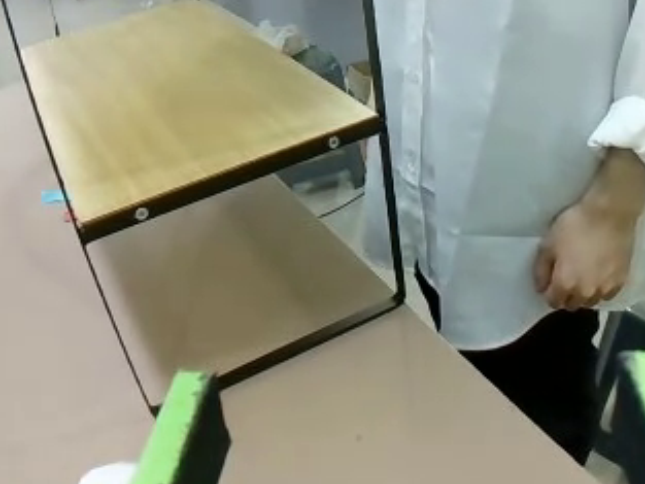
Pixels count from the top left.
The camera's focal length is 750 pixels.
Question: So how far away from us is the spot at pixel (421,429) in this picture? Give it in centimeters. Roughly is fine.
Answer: about 47 cm

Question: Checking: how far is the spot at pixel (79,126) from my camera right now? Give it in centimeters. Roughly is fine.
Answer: about 52 cm

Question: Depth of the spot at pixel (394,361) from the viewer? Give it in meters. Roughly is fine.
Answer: about 0.52 m

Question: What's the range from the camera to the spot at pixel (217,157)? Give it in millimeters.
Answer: about 456 mm

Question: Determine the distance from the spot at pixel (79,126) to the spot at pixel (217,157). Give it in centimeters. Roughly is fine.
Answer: about 14 cm

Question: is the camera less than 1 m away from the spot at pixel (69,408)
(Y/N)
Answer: Y

